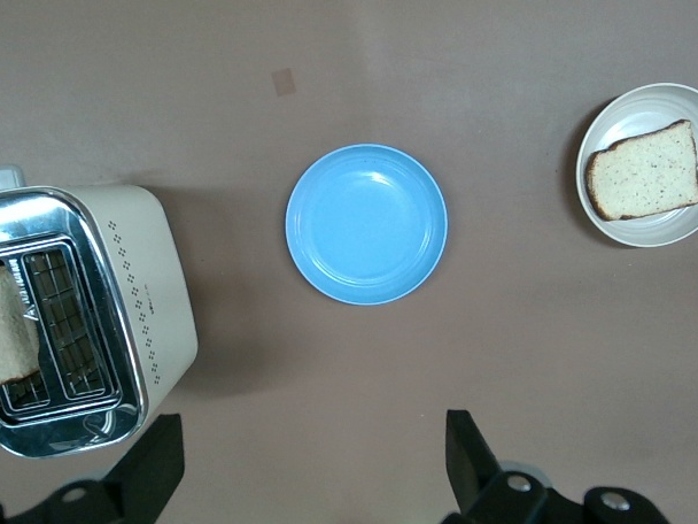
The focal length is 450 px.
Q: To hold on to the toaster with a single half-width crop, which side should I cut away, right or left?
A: right
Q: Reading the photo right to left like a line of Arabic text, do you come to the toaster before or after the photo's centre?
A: after
